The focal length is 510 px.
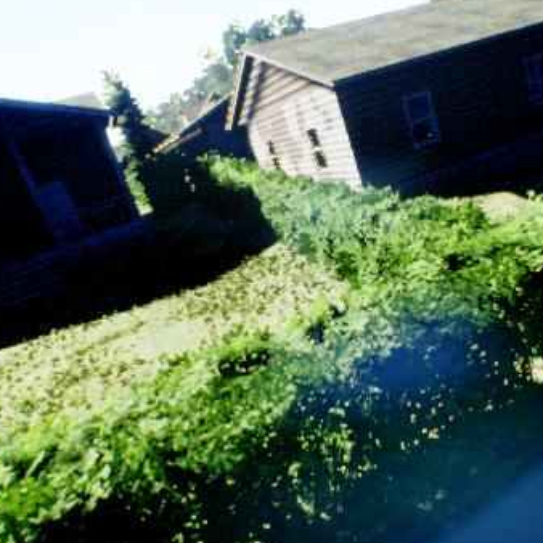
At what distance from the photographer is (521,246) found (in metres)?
4.94

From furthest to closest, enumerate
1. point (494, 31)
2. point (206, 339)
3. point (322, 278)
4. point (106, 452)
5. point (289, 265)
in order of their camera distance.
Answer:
1. point (494, 31)
2. point (289, 265)
3. point (322, 278)
4. point (206, 339)
5. point (106, 452)

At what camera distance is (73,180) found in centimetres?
2221

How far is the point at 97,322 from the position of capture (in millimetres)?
13576

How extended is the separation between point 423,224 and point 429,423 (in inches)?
180

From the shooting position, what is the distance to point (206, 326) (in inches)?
453

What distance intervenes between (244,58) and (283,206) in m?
7.89

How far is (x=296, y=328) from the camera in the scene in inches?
189

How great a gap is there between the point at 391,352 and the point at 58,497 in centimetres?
257

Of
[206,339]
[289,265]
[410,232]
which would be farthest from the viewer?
[289,265]

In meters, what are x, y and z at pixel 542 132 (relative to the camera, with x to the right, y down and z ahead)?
(9.50, -4.89, 16.66)

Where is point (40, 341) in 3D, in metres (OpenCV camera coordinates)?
(-5.34, 1.67, 13.47)

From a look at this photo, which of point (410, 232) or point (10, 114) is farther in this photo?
point (10, 114)

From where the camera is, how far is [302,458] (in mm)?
4060

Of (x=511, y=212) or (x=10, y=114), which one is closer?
(x=511, y=212)

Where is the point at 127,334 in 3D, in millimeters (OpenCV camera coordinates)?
(-2897, 1335, 11519)

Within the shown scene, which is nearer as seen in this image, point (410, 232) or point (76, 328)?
point (410, 232)

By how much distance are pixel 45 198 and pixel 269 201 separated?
11.4 metres

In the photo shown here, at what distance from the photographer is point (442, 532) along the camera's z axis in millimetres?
4277

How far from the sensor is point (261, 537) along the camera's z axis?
405 centimetres

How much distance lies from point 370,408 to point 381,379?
258 mm

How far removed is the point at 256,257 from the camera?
14510 millimetres

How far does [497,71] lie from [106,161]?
15.5 m
